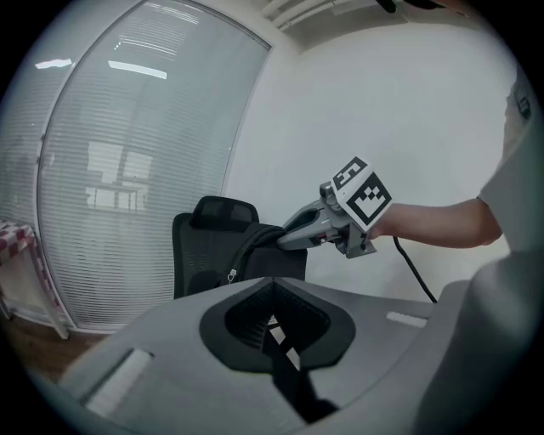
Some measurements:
Estimate how far from the lens point (x=359, y=198) is.
137 mm
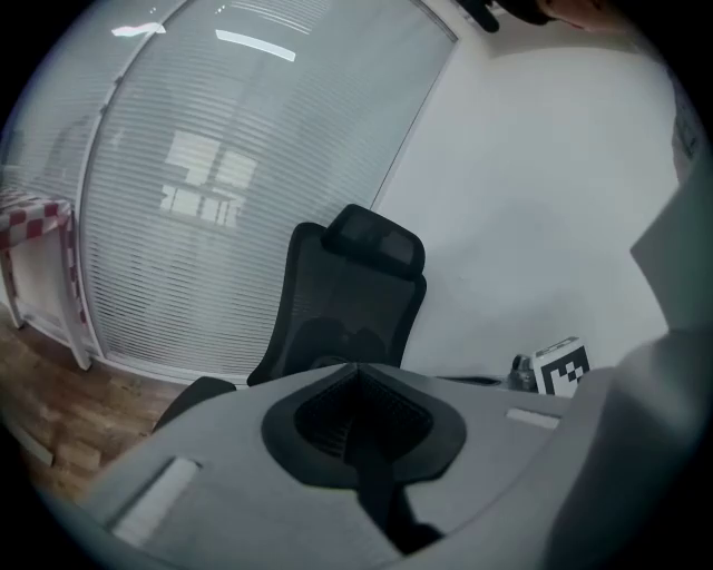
Estimate how far from the lens the bag @ (x=335, y=335) is.
504 mm
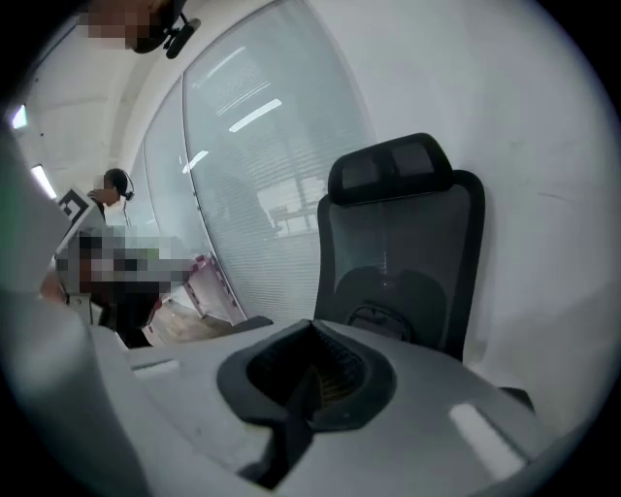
Estimate how far from the lens the office chair @ (x=388, y=292) is.
366 mm
